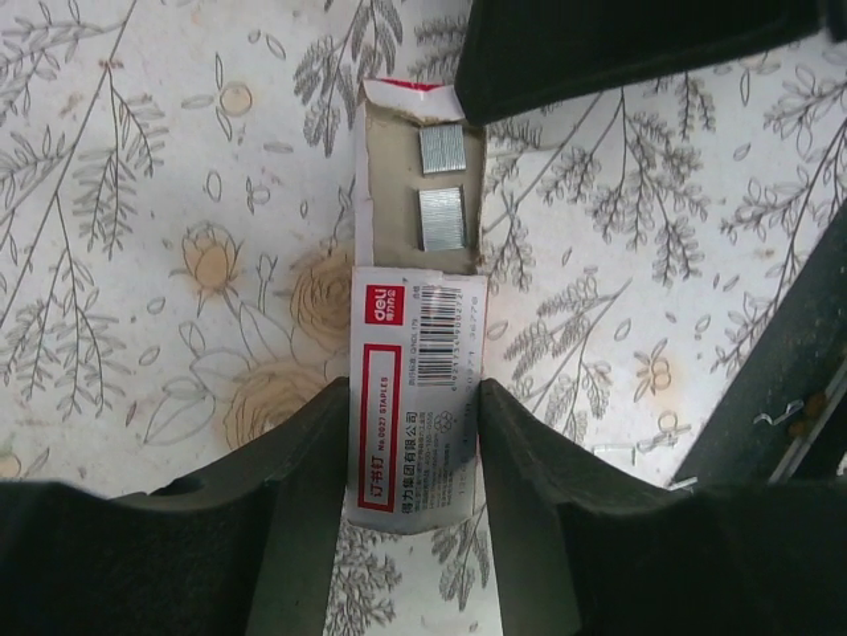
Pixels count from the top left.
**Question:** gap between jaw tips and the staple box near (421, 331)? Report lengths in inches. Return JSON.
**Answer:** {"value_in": 1.0}

